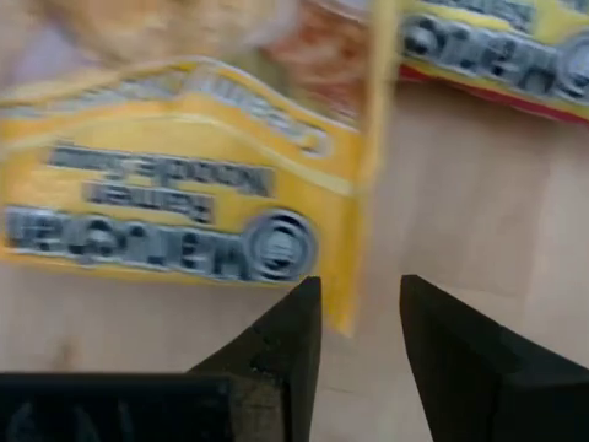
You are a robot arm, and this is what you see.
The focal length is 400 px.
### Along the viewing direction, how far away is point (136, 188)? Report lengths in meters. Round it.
Estimated at 0.12 m.

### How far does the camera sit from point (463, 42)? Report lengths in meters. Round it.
Roughly 0.12 m from the viewpoint.

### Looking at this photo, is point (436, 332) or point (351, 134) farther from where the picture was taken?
point (351, 134)

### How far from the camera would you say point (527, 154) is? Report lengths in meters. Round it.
Roughly 0.14 m from the viewpoint.

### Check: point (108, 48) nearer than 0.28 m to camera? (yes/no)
Yes

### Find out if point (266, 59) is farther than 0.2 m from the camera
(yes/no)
No

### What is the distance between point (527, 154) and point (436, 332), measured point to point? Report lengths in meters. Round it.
Approximately 0.10 m.

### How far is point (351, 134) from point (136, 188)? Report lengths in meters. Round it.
Straight line: 0.06 m.

